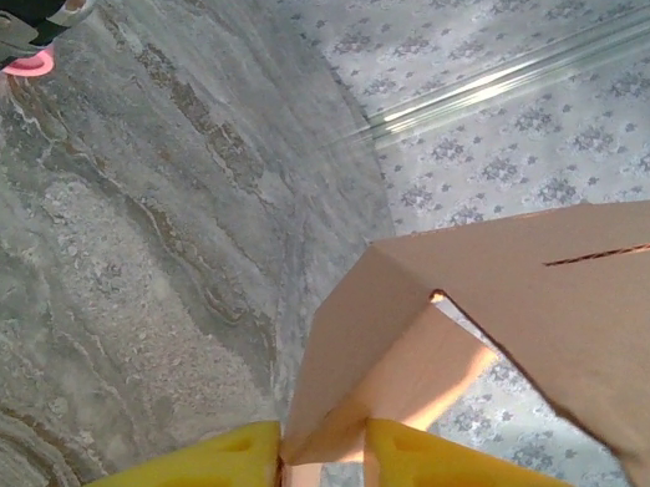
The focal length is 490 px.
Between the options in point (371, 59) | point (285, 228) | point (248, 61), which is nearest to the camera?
point (285, 228)

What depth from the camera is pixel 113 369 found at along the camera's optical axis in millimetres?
185

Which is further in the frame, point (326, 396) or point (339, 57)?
point (339, 57)

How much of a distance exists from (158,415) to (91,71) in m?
0.157

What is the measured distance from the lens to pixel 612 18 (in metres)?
0.688

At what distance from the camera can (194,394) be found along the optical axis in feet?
0.733

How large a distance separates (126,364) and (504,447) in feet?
2.000

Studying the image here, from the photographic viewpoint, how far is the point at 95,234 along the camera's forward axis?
0.646ft

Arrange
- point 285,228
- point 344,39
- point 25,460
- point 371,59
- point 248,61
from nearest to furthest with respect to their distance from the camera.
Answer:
1. point 25,460
2. point 285,228
3. point 248,61
4. point 344,39
5. point 371,59

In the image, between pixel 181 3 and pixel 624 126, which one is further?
pixel 624 126

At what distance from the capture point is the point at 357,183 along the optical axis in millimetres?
598

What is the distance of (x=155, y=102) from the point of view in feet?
0.859

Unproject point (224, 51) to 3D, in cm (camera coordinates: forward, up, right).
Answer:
(36.0, 14.0, -7.3)

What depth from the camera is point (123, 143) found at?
23.0 centimetres

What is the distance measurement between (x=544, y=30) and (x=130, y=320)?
2.297ft

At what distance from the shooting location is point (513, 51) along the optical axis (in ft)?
2.359

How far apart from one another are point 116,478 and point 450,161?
2.508 ft

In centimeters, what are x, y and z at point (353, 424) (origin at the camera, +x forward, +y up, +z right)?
(9.0, -3.4, 0.5)

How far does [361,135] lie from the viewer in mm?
683

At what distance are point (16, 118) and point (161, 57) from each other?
0.119m

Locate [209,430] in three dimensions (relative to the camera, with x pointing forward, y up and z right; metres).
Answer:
(0.225, -0.088, -0.054)

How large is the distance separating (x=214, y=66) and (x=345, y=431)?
304 millimetres

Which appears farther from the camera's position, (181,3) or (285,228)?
(285,228)
